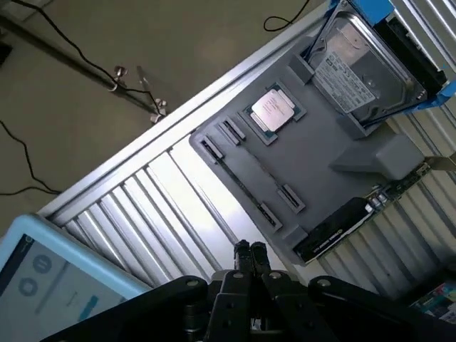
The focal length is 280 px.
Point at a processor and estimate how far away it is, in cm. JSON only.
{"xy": [272, 110], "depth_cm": 33.9}
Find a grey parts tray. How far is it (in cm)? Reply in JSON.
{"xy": [320, 142], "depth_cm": 34.9}
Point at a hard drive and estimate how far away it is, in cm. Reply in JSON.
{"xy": [363, 68], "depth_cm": 23.7}
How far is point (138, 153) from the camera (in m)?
0.369
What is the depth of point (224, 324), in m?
0.077
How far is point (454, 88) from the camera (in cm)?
19.1
